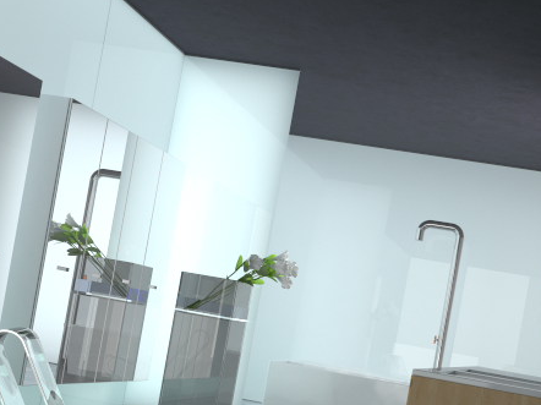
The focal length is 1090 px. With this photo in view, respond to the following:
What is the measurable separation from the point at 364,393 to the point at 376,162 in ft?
11.1

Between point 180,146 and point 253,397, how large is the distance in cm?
473

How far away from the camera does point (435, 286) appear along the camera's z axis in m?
14.7

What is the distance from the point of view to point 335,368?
13718 millimetres

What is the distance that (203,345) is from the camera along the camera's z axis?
414 inches

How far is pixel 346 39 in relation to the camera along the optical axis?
10018 mm

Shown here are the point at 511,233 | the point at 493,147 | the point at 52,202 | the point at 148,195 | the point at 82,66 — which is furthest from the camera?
the point at 511,233

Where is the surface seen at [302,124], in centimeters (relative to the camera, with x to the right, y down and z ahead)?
(44, -102, 1456)

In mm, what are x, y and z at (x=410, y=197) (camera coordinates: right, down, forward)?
(1925, -69, 14915)

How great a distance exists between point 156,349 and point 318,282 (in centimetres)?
408

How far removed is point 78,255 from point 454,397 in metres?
5.15

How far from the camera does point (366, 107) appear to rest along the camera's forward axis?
1272 centimetres

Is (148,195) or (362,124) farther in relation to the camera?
(362,124)

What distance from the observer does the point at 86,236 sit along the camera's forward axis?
29.7 feet

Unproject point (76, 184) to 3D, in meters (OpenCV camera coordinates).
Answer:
(-1.52, -0.13, 8.76)

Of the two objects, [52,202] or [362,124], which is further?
[362,124]

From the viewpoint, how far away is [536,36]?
8.78 meters

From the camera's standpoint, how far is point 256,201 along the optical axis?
11.4 metres

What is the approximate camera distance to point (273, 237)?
15297mm

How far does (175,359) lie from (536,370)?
580cm

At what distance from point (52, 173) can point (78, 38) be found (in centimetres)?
147

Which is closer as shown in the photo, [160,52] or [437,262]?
[160,52]

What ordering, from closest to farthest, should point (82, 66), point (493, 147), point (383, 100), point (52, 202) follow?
point (52, 202) → point (82, 66) → point (383, 100) → point (493, 147)
